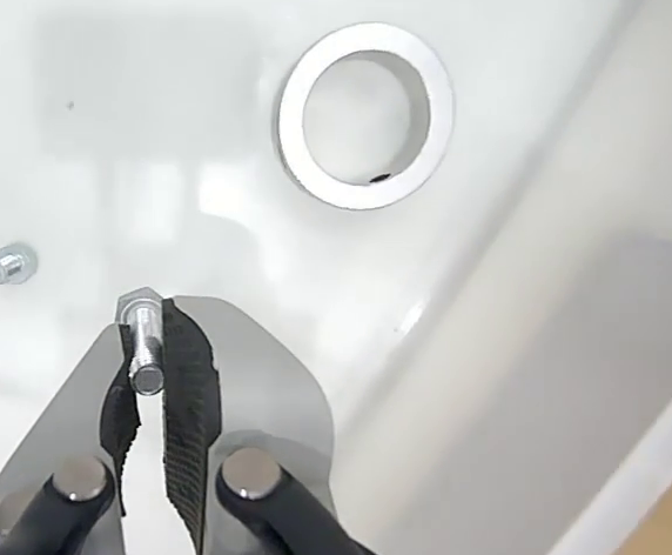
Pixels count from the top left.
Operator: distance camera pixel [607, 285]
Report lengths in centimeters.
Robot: 19.7 cm
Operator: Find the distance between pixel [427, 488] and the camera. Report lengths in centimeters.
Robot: 21.3 cm
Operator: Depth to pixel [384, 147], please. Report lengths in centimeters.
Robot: 18.7 cm
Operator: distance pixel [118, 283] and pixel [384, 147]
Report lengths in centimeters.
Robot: 9.6 cm
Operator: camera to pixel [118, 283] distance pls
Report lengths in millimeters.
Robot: 177 mm
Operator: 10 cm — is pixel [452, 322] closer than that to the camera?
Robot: no
